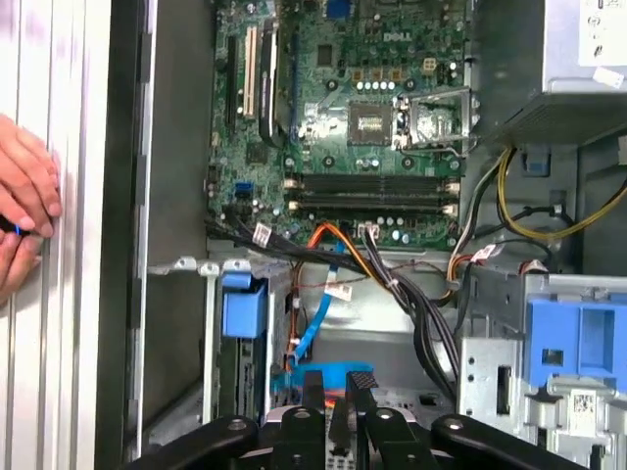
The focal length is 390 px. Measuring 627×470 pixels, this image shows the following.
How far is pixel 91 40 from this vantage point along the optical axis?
1.411ft

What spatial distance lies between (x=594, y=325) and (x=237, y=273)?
8.11 inches

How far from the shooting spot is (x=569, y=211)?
1.185ft

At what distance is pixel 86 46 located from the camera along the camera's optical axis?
43.1 cm

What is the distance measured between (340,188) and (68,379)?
36.8 cm

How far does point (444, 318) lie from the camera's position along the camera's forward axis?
31.2 centimetres

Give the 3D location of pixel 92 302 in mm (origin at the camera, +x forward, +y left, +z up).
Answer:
(427, 242, -69)

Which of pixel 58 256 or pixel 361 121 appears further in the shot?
pixel 58 256

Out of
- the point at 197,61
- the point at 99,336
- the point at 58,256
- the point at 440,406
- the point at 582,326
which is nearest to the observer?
the point at 582,326

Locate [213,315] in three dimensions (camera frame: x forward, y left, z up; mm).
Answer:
(248, 63, -49)

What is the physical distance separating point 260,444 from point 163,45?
0.842ft

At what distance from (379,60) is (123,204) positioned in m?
0.273

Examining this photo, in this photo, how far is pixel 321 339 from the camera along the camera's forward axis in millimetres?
395

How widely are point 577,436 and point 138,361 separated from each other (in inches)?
10.23

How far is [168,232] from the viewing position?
0.306 metres

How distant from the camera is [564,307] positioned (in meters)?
0.209

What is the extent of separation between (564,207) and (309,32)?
297mm

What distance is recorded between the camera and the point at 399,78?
36.4cm

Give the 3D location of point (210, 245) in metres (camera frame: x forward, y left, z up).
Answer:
(0.401, 0.104, -0.006)

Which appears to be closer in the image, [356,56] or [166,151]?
[166,151]

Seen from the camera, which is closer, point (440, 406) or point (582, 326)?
point (582, 326)

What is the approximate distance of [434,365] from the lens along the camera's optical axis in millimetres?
263

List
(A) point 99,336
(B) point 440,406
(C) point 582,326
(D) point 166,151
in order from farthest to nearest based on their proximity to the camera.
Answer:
(B) point 440,406 > (D) point 166,151 > (A) point 99,336 > (C) point 582,326
